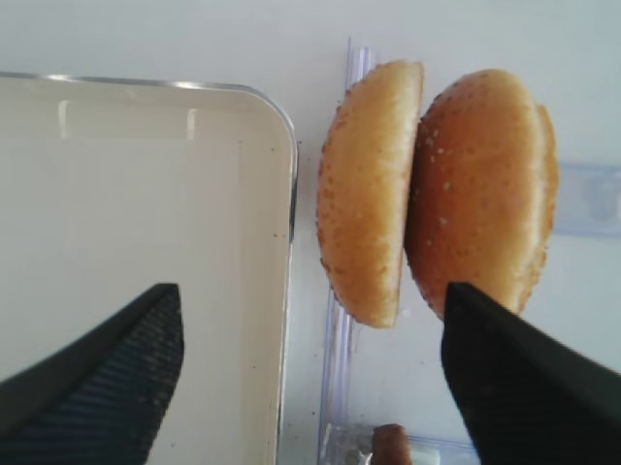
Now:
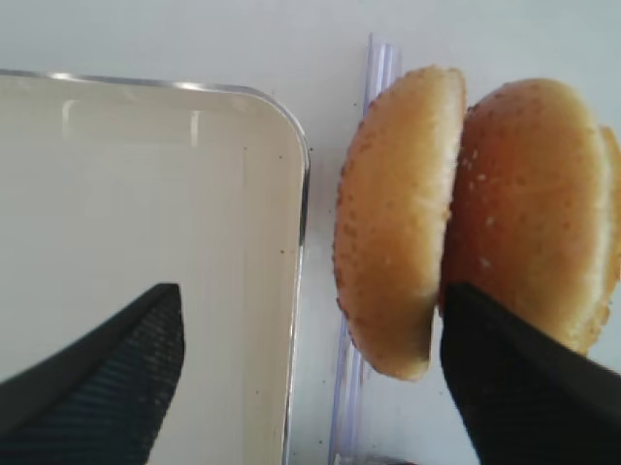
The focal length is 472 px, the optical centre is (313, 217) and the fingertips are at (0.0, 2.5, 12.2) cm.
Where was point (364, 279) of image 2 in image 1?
[340, 232]
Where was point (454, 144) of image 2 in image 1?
[412, 119]
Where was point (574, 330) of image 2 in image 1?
[518, 273]
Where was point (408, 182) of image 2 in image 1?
[374, 149]
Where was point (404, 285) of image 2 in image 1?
[372, 234]
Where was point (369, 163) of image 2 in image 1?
[343, 137]
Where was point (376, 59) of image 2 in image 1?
[357, 62]
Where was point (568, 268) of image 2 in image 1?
[508, 219]
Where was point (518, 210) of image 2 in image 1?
[468, 174]
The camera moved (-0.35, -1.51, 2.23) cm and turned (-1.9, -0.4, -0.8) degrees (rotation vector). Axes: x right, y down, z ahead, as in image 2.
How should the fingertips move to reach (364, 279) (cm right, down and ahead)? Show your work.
Match in image 1: (340, 232)
Lens distortion: small
Corrected for the turn = (340, 232) rotated by (1.9, 0.4, 0.8) degrees = (343, 217)
Disparity in y = 217 - 279 = -62 px
Pixels from centre = 217 - 217 = 0 px
Depth = (focal length · move down - pixels from centre · move ahead) / disparity = (472 · (-1.51) - 0 · 2.23) / (-62) = (-712.72 - 0) / (-62) = -712.72 / (-62) = 11.5 cm
Right of the camera = (x - centre x) · depth / focal length = (364 - 313) · 11.5 / 472 = 1.2 cm
Down from the camera = (y - centre y) · depth / focal length = (279 - 217) · 11.5 / 472 = 1.5 cm
From the fingertips = (right, down, depth) - fingertips = (1.2, 1.5, 11.5) - (0.0, 2.5, 12.2) = (1.2, -1.0, -0.7) cm
Between the fingers? maybe
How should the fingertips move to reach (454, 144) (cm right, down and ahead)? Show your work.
Match in image 1: (412, 119)
Lens distortion: small
Corrected for the turn = (412, 119) rotated by (1.9, 0.4, 0.8) degrees = (418, 104)
Disparity in y = 104 - 144 = -40 px
Pixels from centre = 104 - 217 = -113 px
Depth = (focal length · move down - pixels from centre · move ahead) / disparity = (472 · (-1.51) - (-113) · 2.23) / (-40) = (-712.72 - (-251.99)) / (-40) = -460.73 / (-40) = 11.5 cm
Right of the camera = (x - centre x) · depth / focal length = (454 - 313) · 11.5 / 472 = 3.4 cm
Down from the camera = (y - centre y) · depth / focal length = (144 - 217) · 11.5 / 472 = -1.8 cm
From the fingertips = (right, down, depth) - fingertips = (3.4, -1.8, 11.5) - (0.0, 2.5, 12.2) = (3.4, -4.3, -0.7) cm
Between the fingers? no
